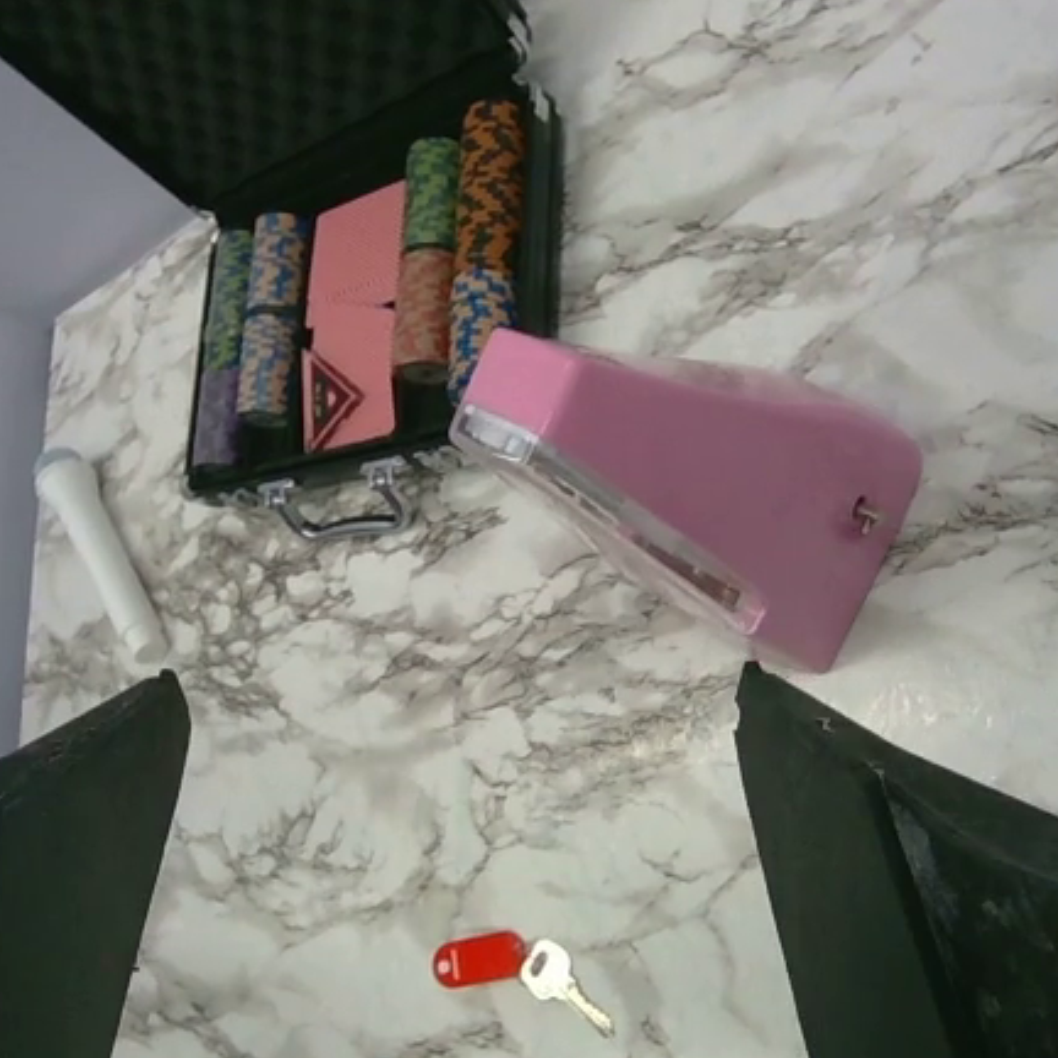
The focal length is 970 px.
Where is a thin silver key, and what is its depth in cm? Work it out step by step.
Pixel: (549, 966)
Opposite edges: (530, 953), (612, 1034)
Apparent span = sqrt((612 - 530)^2 + (1034 - 953)^2) = 115 px
Real span ≈ 5.3 cm
Depth = focal length * real span / apparent span = 970 * 5.3 / 115 = 44.7 cm
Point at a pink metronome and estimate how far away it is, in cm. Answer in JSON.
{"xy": [745, 493], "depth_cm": 32.3}
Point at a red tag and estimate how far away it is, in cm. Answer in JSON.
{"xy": [483, 958], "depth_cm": 47.8}
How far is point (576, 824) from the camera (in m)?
0.468
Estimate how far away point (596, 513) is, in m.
0.298
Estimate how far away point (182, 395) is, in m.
0.764
